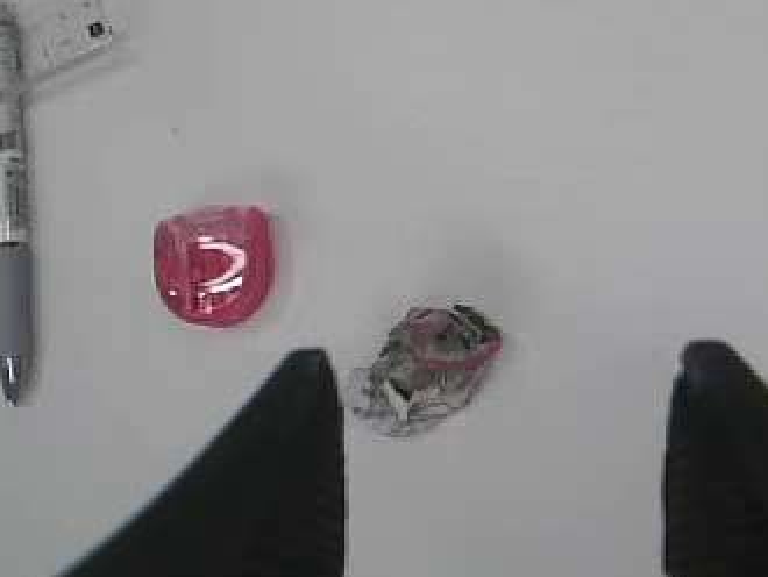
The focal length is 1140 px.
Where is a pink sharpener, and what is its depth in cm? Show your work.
Location: (215, 254)
Endpoints: (154, 266), (273, 266)
Size in the image = 273 - 154 = 119 px
Physical size ~ 3.9 cm
Depth = focal length * physical size / size in the image = 1140 * 3.9 / 119 = 37.4 cm
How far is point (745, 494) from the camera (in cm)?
8.9
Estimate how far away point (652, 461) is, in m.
0.367
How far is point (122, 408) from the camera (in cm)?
39.4
